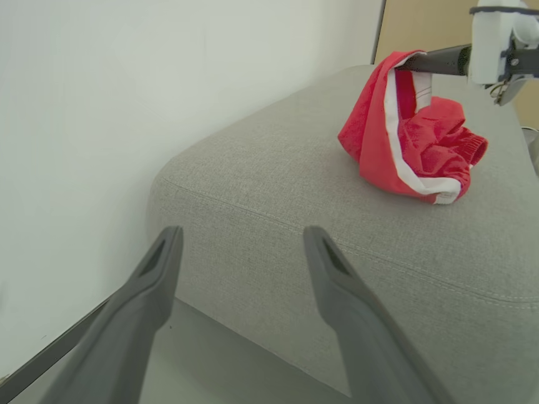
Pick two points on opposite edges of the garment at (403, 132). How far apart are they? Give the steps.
Real span ≈ 15.2 cm
Opposite edges: (365, 86), (458, 197)
Span in pixels = √((458 − 365)² + (197 − 86)²) = 145 px
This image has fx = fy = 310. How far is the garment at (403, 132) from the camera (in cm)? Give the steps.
Depth = focal length × real span / span in pixels = 310 × 15.2 / 145 = 32.5 cm
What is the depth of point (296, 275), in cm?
34.3
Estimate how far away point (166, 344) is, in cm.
55.8
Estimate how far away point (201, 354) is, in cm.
54.5
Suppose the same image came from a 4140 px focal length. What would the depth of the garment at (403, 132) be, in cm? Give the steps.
Depth = focal length × real span / span in pixels = 4140 × 15.2 / 145 = 434.0 cm
